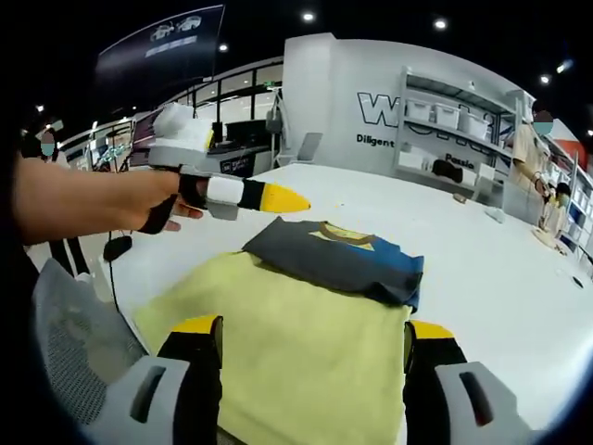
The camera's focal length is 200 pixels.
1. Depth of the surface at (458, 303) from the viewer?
24.6 centimeters
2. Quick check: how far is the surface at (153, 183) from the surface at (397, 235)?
47.6 centimeters
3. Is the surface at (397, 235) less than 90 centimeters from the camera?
yes
